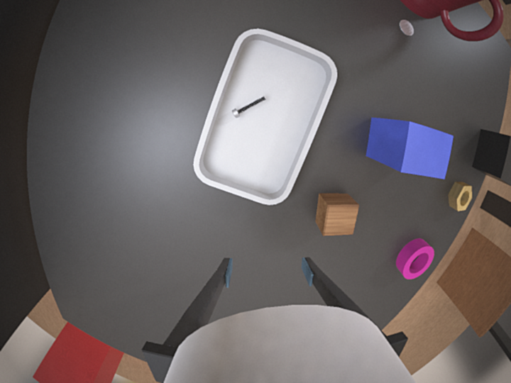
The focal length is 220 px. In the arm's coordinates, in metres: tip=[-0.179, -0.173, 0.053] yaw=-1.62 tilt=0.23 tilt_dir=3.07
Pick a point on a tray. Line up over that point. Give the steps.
Tray: pixel (270, 127)
Spot straight below the gripper: (265, 230)
Gap right in the picture ~ 0.002 m
Gap up in the picture ~ 0.097 m
Picture right, in the arm's axes = (cos(yaw), sin(yaw)) = (cos(-1.62), sin(-1.62)) = (-0.049, -0.999)
Picture up, in the arm's axes = (-sin(yaw), cos(yaw)) = (0.999, -0.049)
Move = gap right * picture right + gap up * picture up = 0.002 * (-0.049, -0.999) + 0.097 * (0.999, -0.049) = (0.097, -0.007) m
New position = tip + move = (-0.179, -0.173) + (0.097, -0.007) = (-0.082, -0.180) m
Length of the move = sqrt(0.097**2 + (-0.007)**2) = 0.097 m
Lined up before the move (within 0.02 m)? 0.097 >= 0.02, so no
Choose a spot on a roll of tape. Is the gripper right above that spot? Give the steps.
Roll of tape: pixel (410, 254)
Spot straight below the gripper: (265, 230)
Gap right in the picture ~ 0.174 m
Gap up in the picture ~ -0.031 m
Picture right, in the arm's axes = (cos(yaw), sin(yaw)) = (cos(-1.62), sin(-1.62)) = (-0.049, -0.999)
Picture up, in the arm's axes = (-sin(yaw), cos(yaw)) = (0.999, -0.049)
Move = gap right * picture right + gap up * picture up = 0.174 * (-0.049, -0.999) + (-0.031) * (0.999, -0.049) = (-0.039, -0.172) m
New position = tip + move = (-0.179, -0.173) + (-0.039, -0.172) = (-0.218, -0.345) m
Length of the move = sqrt((-0.039)**2 + (-0.172)**2) = 0.176 m
Lined up (within 0.02 m)? 0.176 >= 0.02, so no
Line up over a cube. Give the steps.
Cube: pixel (336, 214)
Spot straight below the gripper: (265, 230)
Gap right in the picture ~ 0.058 m
Gap up in the picture ~ 0.031 m
Picture right, in the arm's axes = (cos(yaw), sin(yaw)) = (cos(-1.62), sin(-1.62)) = (-0.049, -0.999)
Picture up, in the arm's axes = (-sin(yaw), cos(yaw)) = (0.999, -0.049)
Move = gap right * picture right + gap up * picture up = 0.058 * (-0.049, -0.999) + 0.031 * (0.999, -0.049) = (0.028, -0.059) m
New position = tip + move = (-0.179, -0.173) + (0.028, -0.059) = (-0.151, -0.232) m
Length of the move = sqrt(0.028**2 + (-0.059)**2) = 0.065 m
Lined up before the move (within 0.02 m)? 0.065 >= 0.02, so no
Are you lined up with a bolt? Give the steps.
Bolt: pixel (248, 106)
Spot straight below the gripper: (265, 230)
Gap right in the picture ~ -0.016 m
Gap up in the picture ~ 0.114 m
Picture right, in the arm's axes = (cos(yaw), sin(yaw)) = (cos(-1.62), sin(-1.62)) = (-0.049, -0.999)
Picture up, in the arm's axes = (-sin(yaw), cos(yaw)) = (0.999, -0.049)
Move = gap right * picture right + gap up * picture up = -0.016 * (-0.049, -0.999) + 0.114 * (0.999, -0.049) = (0.115, 0.010) m
New position = tip + move = (-0.179, -0.173) + (0.115, 0.010) = (-0.064, -0.163) m
Length of the move = sqrt(0.115**2 + 0.010**2) = 0.115 m
Lined up (within 0.02 m)? 0.115 >= 0.02, so no
